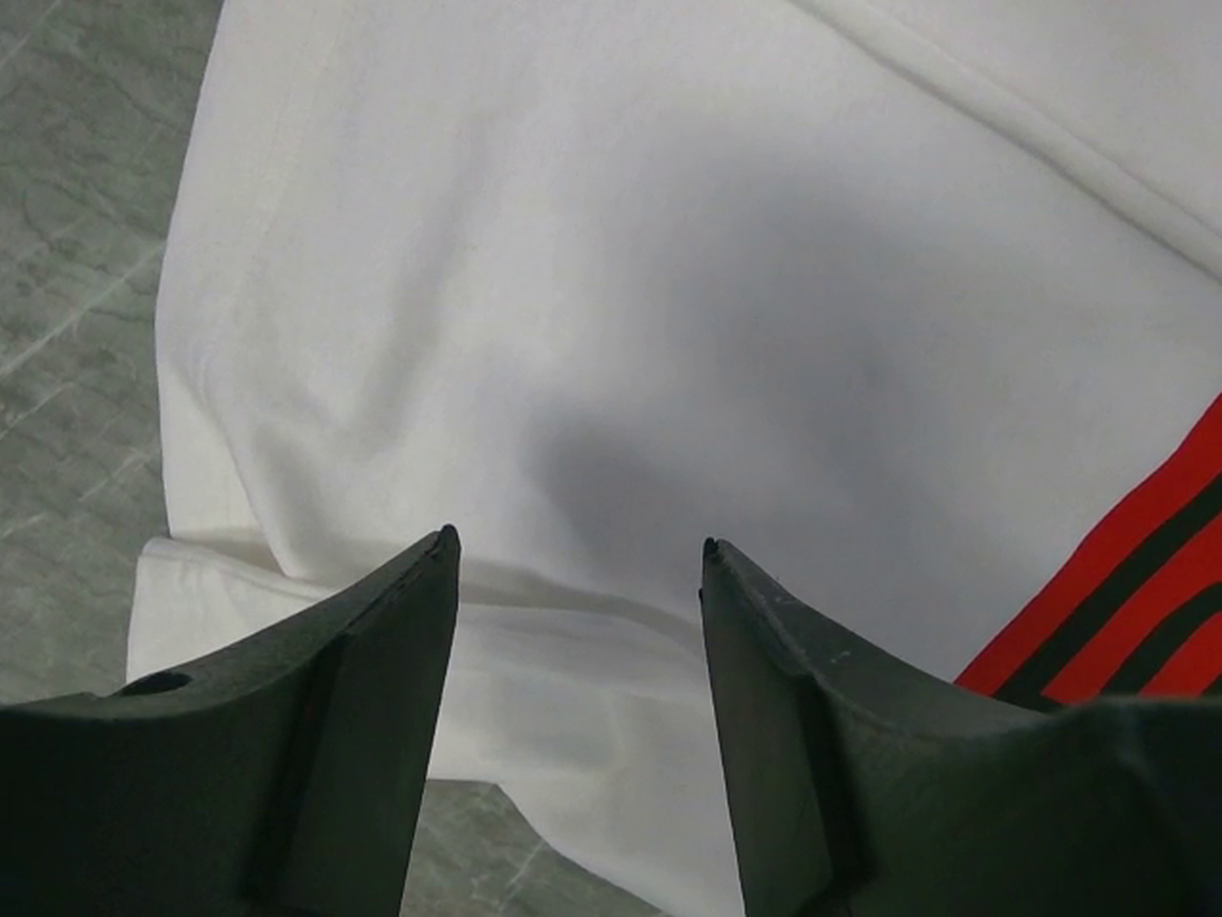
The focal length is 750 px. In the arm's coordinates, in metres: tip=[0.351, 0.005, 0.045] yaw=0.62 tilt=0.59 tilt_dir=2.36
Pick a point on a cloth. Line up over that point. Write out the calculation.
Cloth: at (600, 285)
Going straight down, the gripper lands at: (600, 494)
Gap right in the picture ≈ 0.000 m
Gap up in the picture ≈ 0.049 m
Picture right, in the arm's axes = (cos(yaw), sin(yaw)) = (cos(0.62), sin(0.62)) = (0.814, 0.581)
Picture up, in the arm's axes = (-sin(yaw), cos(yaw)) = (-0.581, 0.814)
Move = gap right × picture right + gap up × picture up = 0.000 × (0.814, 0.581) + 0.049 × (-0.581, 0.814) = (-0.028, 0.040) m
Target = tip + move = (0.351, 0.005) + (-0.028, 0.040) = (0.323, 0.045) m
Length of the move = √((-0.028)² + 0.040²) = 0.049 m
Lined up to begin with (within 0.02 m)? 0.049 ≥ 0.02, so no
